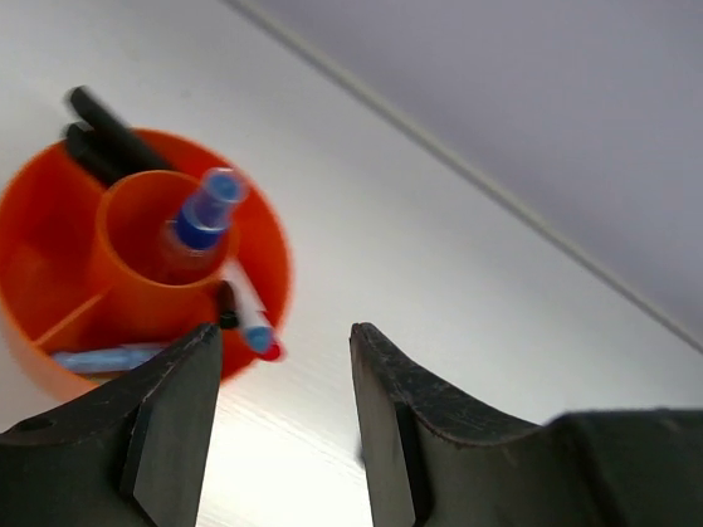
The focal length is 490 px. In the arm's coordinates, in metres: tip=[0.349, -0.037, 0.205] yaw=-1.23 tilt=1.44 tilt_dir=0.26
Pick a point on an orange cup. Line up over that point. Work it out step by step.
Orange cup: at (72, 257)
Where the gripper would land: (149, 445)
Error right in the picture ≈ -0.066 m
Error up in the picture ≈ 0.105 m
Picture right, in the arm's axes = (cos(yaw), sin(yaw)) = (cos(-1.23), sin(-1.23)) = (0.334, -0.942)
Picture up, in the arm's axes = (-sin(yaw), cos(yaw)) = (0.942, 0.334)
Move = error right * picture right + error up * picture up = -0.066 * (0.334, -0.942) + 0.105 * (0.942, 0.334) = (0.077, 0.097) m
Goal = tip + move = (0.349, -0.037) + (0.077, 0.097) = (0.426, 0.060) m
Length of the move = sqrt(0.077^2 + 0.097^2) = 0.124 m
Lined up before moving (within 0.02 m)? 0.124 >= 0.02, so no
